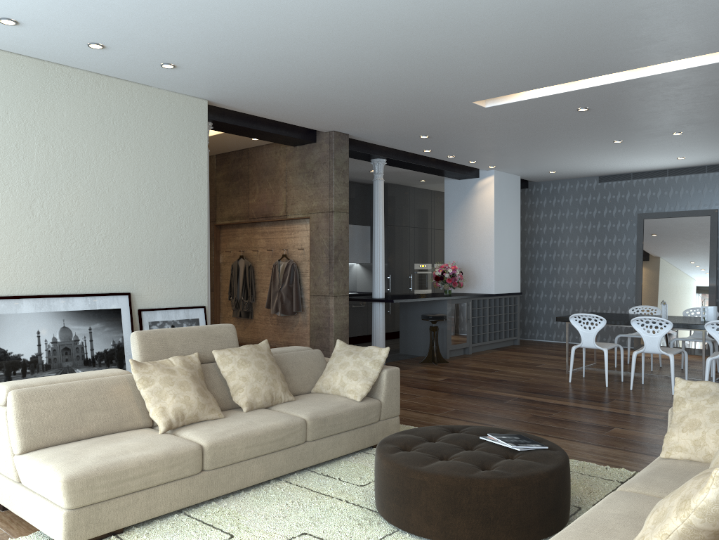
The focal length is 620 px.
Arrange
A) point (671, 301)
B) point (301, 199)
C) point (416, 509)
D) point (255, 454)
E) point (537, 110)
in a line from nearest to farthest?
1. point (416, 509)
2. point (255, 454)
3. point (537, 110)
4. point (301, 199)
5. point (671, 301)

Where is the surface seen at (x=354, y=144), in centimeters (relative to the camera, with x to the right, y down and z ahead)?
(-7, -164, 814)

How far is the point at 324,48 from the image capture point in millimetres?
4684

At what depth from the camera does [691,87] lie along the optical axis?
18.6 feet

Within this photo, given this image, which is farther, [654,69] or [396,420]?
[654,69]

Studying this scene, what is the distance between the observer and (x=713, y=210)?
9.79 meters

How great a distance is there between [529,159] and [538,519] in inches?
283

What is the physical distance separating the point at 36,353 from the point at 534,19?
14.3 feet

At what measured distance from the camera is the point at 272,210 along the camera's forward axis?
26.8ft

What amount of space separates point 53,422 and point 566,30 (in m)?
4.09

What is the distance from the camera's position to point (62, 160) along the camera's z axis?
199 inches

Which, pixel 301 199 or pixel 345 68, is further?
pixel 301 199

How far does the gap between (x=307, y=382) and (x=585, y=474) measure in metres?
2.06

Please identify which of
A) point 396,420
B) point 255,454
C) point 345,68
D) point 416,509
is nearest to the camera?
point 416,509

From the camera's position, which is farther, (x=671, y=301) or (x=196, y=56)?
(x=671, y=301)

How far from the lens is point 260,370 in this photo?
4.31m

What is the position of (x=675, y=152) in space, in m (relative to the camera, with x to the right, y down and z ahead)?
(4.48, -1.66, 8.85)

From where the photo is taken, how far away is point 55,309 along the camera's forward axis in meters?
4.96

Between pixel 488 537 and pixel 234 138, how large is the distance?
6169 millimetres

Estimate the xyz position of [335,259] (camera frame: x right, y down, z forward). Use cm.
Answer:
(-29, -13, 745)

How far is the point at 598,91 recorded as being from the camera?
579cm

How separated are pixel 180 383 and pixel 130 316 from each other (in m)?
1.85

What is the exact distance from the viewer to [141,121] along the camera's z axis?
219 inches
